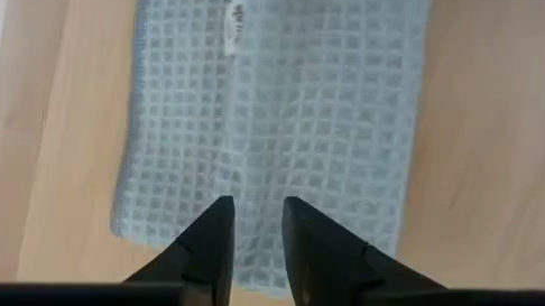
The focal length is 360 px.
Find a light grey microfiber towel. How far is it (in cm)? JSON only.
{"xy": [280, 117], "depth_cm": 16.3}
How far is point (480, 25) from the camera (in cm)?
13.6
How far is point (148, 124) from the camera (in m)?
0.189
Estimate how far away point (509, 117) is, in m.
0.135
